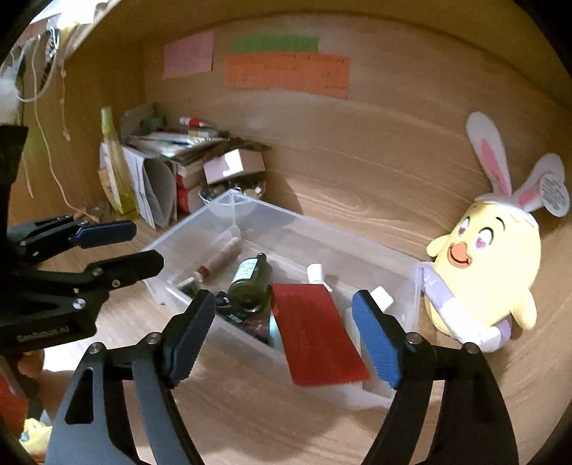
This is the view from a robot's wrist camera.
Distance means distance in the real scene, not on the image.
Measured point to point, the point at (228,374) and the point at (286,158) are 31.2 centimetres apart.
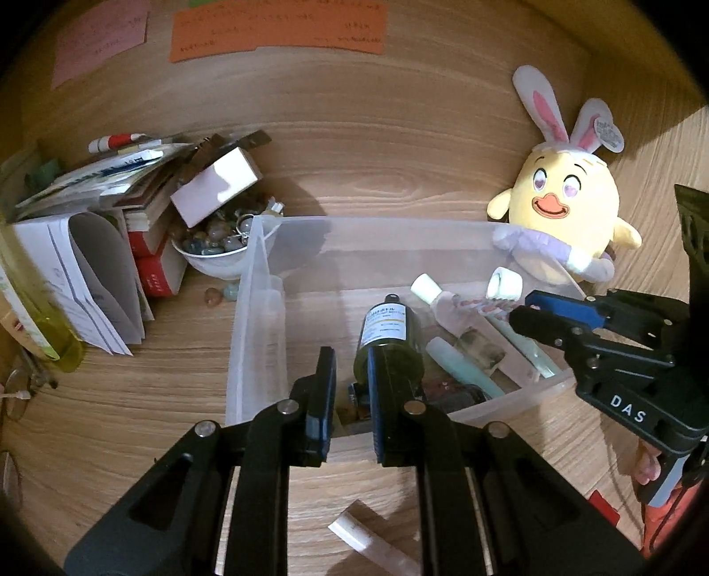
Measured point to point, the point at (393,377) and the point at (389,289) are 17.0 centimetres apart.
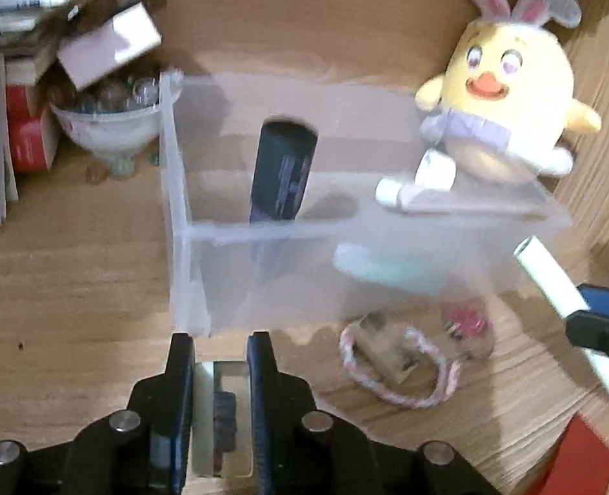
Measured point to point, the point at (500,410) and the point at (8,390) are 26.4 centimetres apart.
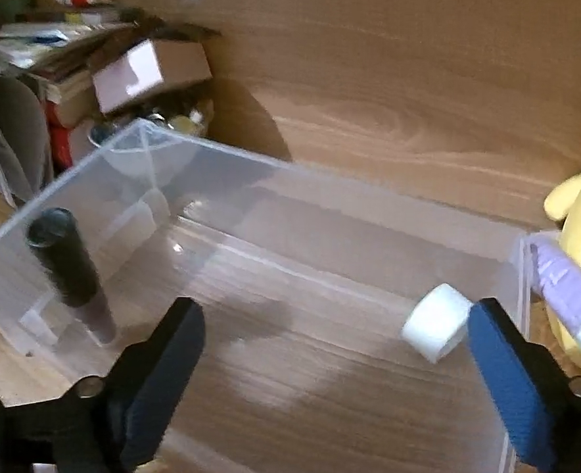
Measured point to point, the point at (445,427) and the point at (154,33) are 32.6 centimetres apart.
